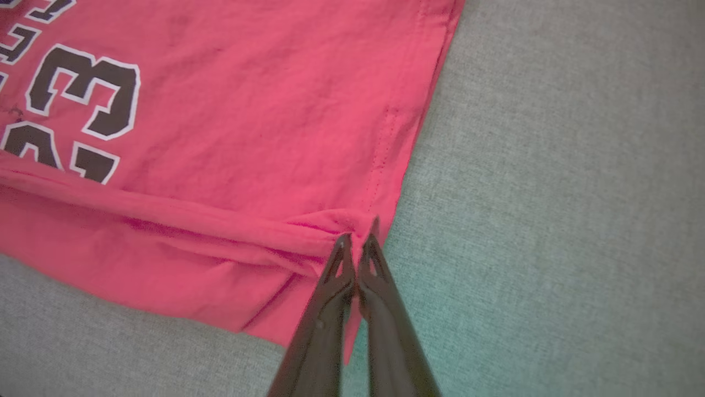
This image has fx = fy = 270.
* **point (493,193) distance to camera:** 0.133 m.
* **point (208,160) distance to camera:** 0.130 m.
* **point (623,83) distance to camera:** 0.142 m.
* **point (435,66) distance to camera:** 0.135 m.
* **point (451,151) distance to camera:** 0.135 m.
